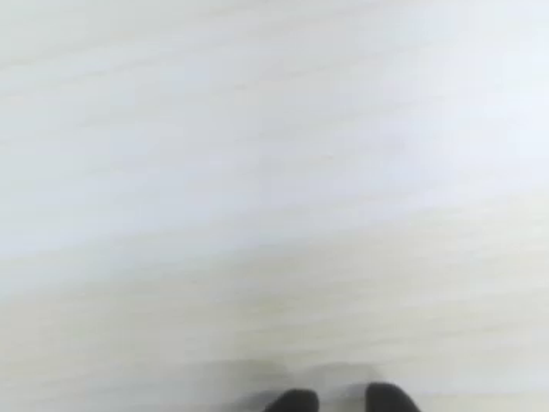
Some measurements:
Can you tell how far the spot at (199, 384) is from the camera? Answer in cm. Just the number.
13.3

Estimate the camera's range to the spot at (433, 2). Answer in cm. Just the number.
13.5

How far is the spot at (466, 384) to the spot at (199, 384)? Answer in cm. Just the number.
6.6

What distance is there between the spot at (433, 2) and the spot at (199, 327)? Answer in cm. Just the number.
9.9

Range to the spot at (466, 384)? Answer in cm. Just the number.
13.1

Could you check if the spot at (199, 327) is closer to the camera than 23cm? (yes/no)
yes

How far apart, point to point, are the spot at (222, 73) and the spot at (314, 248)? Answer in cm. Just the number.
4.9

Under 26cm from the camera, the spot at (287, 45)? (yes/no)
yes

